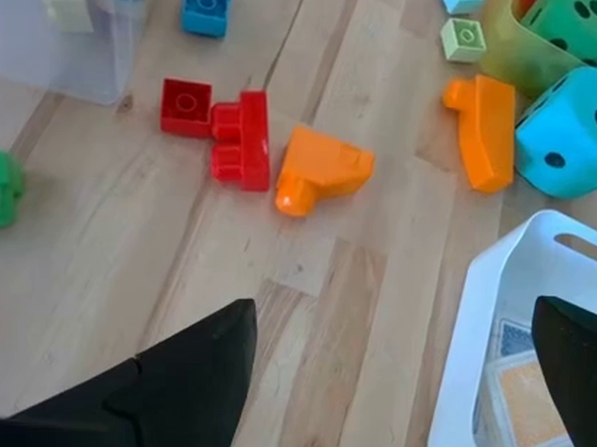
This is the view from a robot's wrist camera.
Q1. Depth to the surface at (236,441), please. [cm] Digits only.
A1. 29.4

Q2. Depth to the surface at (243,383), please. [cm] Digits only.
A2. 9.9

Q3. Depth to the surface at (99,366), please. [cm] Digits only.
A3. 29.2

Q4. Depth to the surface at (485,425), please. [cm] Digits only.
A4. 29.1

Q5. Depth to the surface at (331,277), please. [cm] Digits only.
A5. 33.9

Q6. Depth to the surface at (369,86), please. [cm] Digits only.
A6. 40.0

